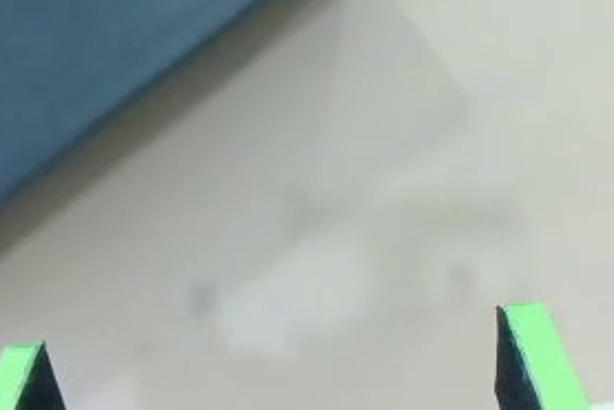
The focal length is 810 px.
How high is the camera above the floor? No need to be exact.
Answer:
304 mm
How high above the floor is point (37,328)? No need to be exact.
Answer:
0 mm
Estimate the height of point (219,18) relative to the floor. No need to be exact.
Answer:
63 mm
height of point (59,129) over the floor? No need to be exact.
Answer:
64 mm
